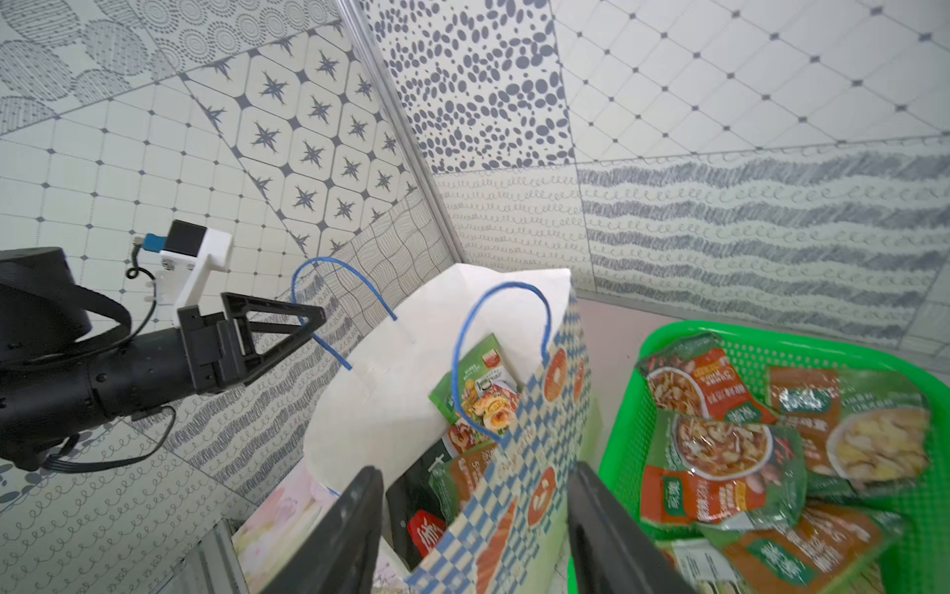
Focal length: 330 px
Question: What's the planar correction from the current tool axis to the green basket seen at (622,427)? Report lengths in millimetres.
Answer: 174 millimetres to the right / 216 millimetres down

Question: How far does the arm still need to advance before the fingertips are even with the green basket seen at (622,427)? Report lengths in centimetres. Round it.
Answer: 22 centimetres

